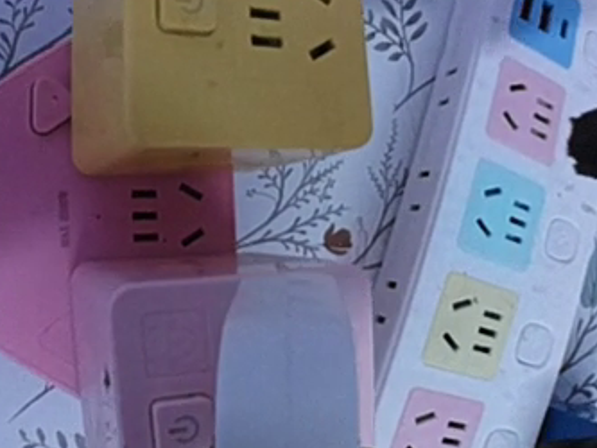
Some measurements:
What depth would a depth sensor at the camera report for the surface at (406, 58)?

0.236 m.

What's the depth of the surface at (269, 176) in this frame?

0.219 m.

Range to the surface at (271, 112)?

0.126 m.

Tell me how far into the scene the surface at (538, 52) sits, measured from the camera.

0.220 m.

